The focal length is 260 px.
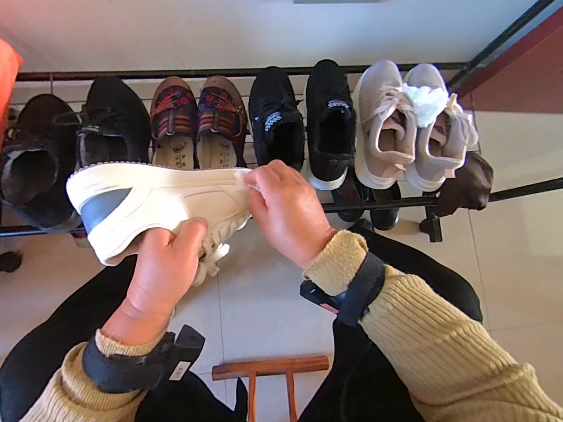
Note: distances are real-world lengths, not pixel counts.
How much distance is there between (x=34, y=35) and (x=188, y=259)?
641 mm

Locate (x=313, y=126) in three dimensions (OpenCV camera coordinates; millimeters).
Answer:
(53, -139, 432)

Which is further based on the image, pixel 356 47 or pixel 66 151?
pixel 356 47

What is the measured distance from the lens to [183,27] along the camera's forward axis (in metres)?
0.541

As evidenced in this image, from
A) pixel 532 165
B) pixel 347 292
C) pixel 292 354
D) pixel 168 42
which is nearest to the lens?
pixel 347 292

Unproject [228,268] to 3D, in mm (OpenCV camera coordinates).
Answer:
(-151, 163, 747)

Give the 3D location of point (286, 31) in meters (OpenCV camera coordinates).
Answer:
(0.012, -0.393, 0.576)

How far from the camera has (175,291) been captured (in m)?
0.244

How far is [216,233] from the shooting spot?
0.980 ft

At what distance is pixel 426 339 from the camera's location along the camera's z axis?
248 millimetres

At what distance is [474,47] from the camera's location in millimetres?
533

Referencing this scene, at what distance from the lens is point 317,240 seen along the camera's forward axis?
268 millimetres

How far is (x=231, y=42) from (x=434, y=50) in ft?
1.472

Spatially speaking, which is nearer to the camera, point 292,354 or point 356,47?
point 356,47

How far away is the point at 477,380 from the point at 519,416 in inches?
1.36

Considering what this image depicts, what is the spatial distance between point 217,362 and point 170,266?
23.38 inches

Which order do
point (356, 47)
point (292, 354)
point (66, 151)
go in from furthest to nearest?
point (292, 354), point (356, 47), point (66, 151)

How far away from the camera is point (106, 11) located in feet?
1.600

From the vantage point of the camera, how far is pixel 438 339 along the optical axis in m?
0.247

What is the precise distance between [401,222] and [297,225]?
673mm

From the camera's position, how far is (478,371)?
0.236m

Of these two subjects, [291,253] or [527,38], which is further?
[527,38]

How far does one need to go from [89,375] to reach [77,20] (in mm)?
625
